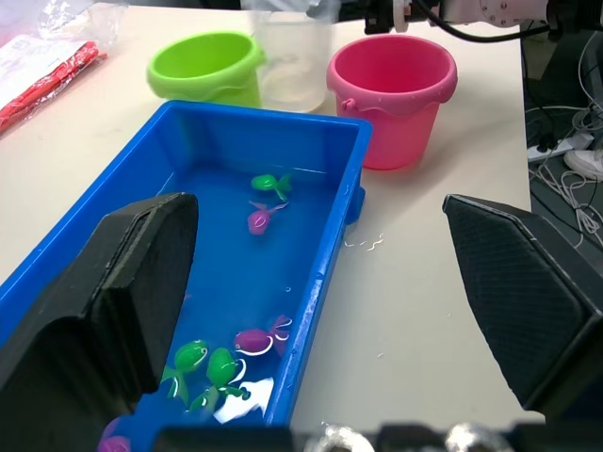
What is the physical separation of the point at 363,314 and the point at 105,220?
218mm

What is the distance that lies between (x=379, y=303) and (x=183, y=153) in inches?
8.96

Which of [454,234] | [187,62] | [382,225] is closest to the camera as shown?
[454,234]

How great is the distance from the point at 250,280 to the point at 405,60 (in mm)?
251

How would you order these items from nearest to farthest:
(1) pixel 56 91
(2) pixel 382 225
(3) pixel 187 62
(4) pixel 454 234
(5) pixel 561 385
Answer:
(5) pixel 561 385, (4) pixel 454 234, (2) pixel 382 225, (3) pixel 187 62, (1) pixel 56 91

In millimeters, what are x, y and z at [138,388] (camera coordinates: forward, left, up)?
(68, 30, -30)

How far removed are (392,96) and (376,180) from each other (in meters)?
0.086

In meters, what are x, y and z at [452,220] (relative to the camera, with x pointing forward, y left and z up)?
(0.097, -0.040, 0.002)

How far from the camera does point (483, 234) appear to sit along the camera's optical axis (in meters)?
0.081

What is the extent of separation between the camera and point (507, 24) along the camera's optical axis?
0.332 metres

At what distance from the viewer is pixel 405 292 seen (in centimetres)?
27.3

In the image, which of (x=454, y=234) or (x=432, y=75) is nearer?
(x=454, y=234)

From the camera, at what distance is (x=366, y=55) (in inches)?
13.79

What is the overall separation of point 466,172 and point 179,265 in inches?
13.30

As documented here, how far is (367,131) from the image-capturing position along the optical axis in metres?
0.284

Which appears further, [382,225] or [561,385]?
[382,225]

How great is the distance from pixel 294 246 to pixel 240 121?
0.118 meters

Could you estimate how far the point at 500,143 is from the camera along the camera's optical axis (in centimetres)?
37.7

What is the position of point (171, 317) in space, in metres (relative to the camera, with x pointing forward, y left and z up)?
(0.077, 0.027, -0.019)

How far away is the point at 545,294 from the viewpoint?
0.062m

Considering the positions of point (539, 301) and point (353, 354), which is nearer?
point (539, 301)

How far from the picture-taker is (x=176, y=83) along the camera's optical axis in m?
0.328

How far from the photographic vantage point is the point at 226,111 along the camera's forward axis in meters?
0.319
